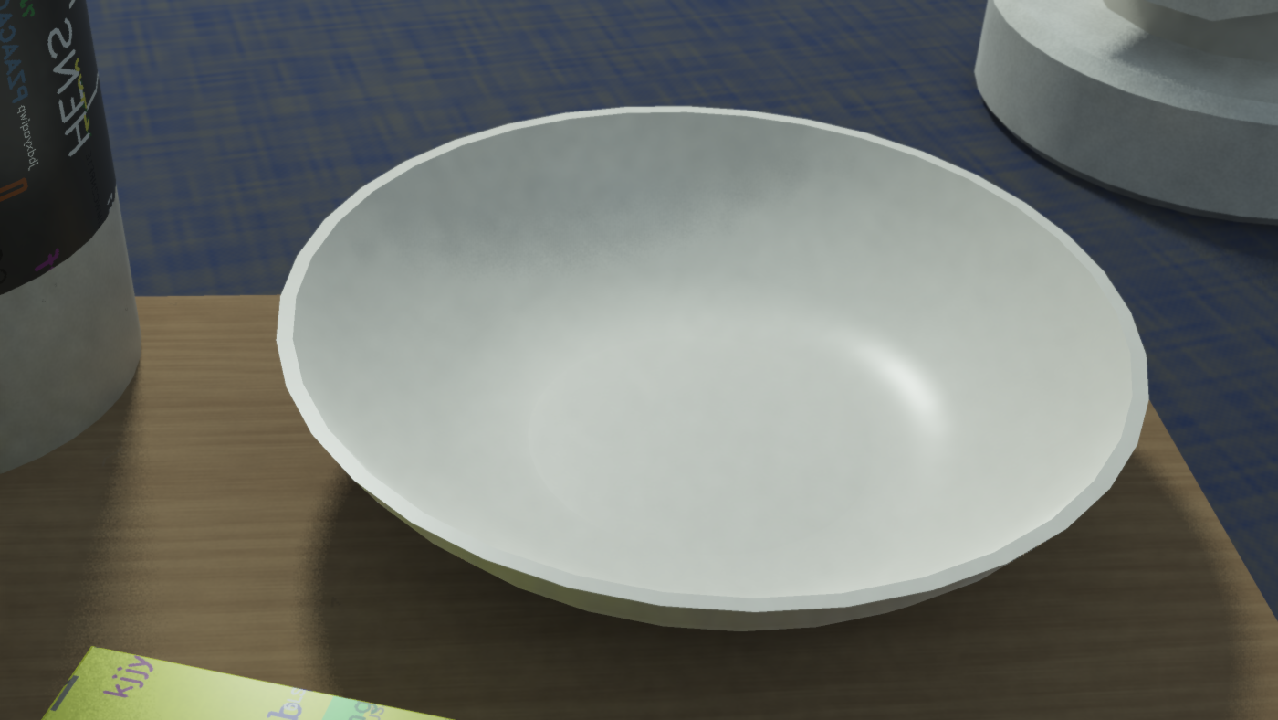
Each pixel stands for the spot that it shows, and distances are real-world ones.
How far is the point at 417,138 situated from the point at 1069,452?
21.4 centimetres

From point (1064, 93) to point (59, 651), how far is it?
0.952 ft

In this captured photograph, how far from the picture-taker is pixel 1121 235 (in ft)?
1.36

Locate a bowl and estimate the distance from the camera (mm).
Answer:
[712, 365], 351 mm

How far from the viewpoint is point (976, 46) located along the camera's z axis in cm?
50.4

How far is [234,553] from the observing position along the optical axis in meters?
0.30

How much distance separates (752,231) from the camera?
0.37 meters

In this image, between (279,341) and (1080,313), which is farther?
(1080,313)

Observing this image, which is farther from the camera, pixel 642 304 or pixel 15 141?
pixel 642 304

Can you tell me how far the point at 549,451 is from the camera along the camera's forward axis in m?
0.32

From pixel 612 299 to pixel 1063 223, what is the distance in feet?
0.43

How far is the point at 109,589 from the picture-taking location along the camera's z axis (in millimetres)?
292

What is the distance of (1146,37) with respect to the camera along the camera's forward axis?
43.1 centimetres

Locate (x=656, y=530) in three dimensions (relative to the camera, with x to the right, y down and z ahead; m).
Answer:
(0.003, 0.033, 0.307)

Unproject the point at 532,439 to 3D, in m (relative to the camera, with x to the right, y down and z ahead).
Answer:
(-0.022, 0.016, 0.327)

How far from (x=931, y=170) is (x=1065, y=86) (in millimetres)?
85

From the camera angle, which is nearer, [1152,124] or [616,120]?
[616,120]

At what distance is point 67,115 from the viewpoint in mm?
298
